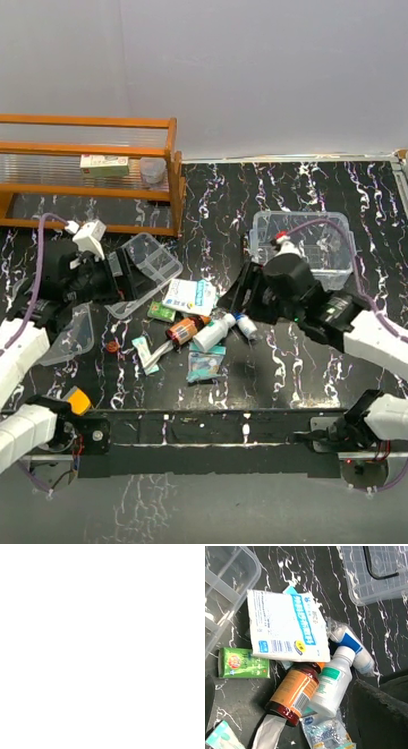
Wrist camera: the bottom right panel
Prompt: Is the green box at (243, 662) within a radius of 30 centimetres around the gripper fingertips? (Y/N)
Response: Y.

